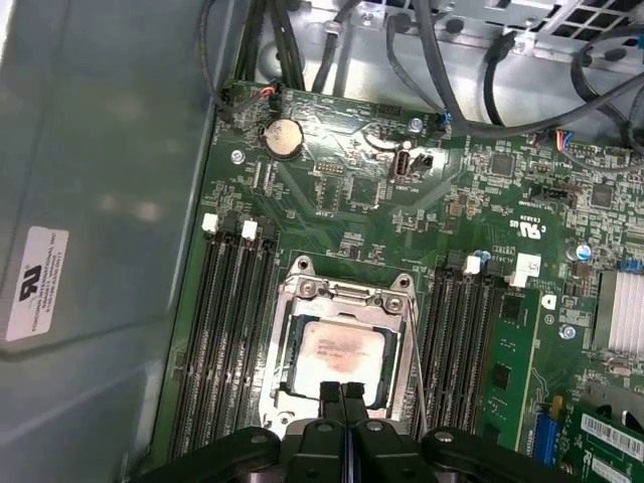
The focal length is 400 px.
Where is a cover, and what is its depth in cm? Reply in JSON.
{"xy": [347, 296], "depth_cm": 21.1}
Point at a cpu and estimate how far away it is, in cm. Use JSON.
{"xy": [338, 353], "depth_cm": 20.6}
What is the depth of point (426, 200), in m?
0.220
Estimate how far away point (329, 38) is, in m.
0.240
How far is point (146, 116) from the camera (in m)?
0.151
